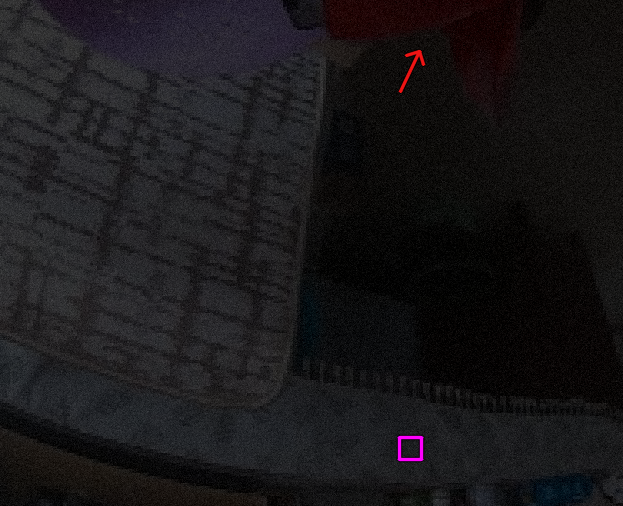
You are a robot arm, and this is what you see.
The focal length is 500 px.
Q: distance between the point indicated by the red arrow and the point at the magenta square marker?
About 86.8 cm

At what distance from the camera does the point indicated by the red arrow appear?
About 108.3 cm

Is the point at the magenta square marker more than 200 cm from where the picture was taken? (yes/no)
No

